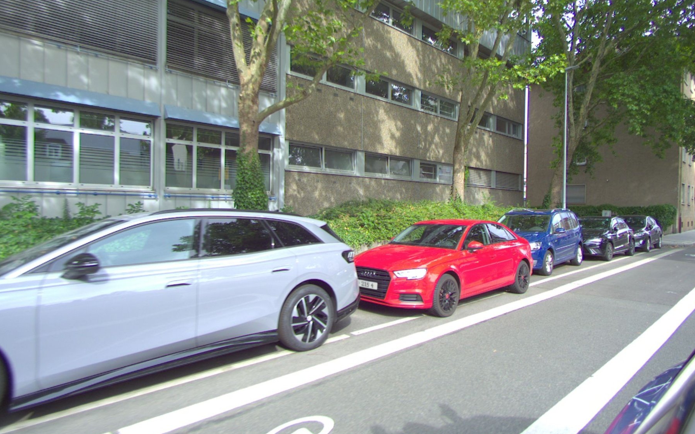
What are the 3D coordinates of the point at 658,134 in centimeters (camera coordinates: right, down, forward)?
(2205, -565, 2797)

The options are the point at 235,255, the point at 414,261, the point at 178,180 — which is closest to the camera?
the point at 235,255

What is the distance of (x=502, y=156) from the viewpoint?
89.6 feet

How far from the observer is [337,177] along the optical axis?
56.3ft

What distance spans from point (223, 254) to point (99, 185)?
9237 mm

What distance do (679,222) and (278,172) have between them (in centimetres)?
2810

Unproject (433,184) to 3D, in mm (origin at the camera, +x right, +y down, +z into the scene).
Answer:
(4869, -1787, 22045)

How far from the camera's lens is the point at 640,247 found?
17.1m

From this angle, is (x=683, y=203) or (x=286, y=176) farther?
(x=683, y=203)

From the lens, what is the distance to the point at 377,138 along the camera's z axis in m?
18.8

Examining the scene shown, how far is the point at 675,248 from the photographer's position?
16.9 metres

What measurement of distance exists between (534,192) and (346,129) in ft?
77.5

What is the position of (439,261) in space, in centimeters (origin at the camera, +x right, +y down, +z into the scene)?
(137, 63, 579)

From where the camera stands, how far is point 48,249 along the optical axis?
293 cm

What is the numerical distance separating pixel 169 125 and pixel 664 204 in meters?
27.5

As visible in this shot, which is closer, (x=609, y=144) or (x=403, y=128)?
(x=403, y=128)

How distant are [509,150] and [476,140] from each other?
4.43 metres

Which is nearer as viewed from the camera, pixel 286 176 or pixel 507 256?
pixel 507 256

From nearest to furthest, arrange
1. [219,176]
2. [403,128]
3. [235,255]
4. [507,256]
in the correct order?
[235,255] < [507,256] < [219,176] < [403,128]

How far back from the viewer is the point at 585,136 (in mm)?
27583

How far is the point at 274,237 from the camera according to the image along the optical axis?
4185 mm

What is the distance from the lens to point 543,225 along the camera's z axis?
10.4 metres

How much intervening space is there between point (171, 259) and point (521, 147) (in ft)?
99.7
